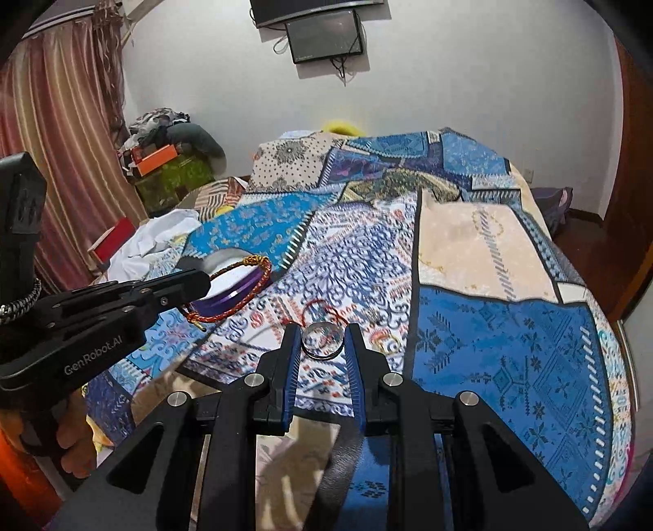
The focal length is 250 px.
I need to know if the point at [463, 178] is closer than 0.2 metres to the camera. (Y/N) N
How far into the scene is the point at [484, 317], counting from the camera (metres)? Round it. roughly 0.18 metres
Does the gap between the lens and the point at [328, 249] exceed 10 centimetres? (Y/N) Y
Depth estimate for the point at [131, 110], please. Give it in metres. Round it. roughly 1.42 metres
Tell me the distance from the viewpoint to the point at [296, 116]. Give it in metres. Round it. roughly 1.36 metres
